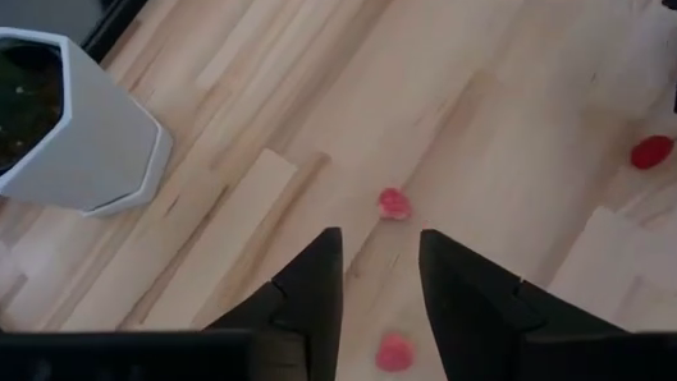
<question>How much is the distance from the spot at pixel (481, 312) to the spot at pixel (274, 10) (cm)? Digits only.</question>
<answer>44.4</answer>
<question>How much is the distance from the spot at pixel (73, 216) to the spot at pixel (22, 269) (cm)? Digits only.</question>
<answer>7.7</answer>
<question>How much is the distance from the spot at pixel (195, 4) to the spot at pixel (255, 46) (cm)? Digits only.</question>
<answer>10.5</answer>
